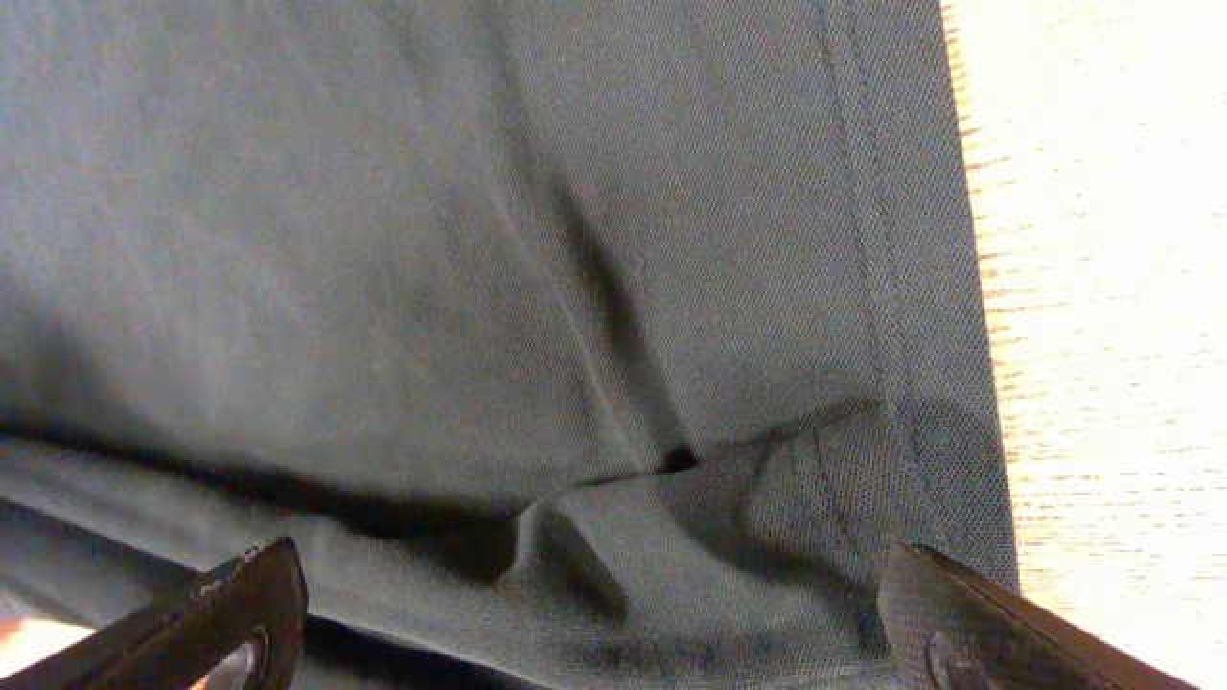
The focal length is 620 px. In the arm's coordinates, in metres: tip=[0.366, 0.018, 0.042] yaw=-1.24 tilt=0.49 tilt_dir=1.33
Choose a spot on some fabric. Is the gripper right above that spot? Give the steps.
Fabric: pixel (491, 284)
Spot straight below the gripper: (694, 468)
Gap right in the image ≈ -0.056 m
Gap up in the image ≈ 0.038 m
Image right, in the arm's axes = (cos(yaw), sin(yaw)) = (cos(-1.24), sin(-1.24)) = (0.325, -0.946)
Image up, in the arm's axes = (-sin(yaw), cos(yaw)) = (0.946, 0.325)
Move = gap right × image right + gap up × image up = -0.056 × (0.325, -0.946) + 0.038 × (0.946, 0.325) = (0.018, 0.065) m
New position = tip + move = (0.366, 0.018) + (0.018, 0.065) = (0.384, 0.083) m
Length of the move = √(0.018² + 0.065²) = 0.067 m
Lined up (within 0.02 m)? 0.067 ≥ 0.02, so no
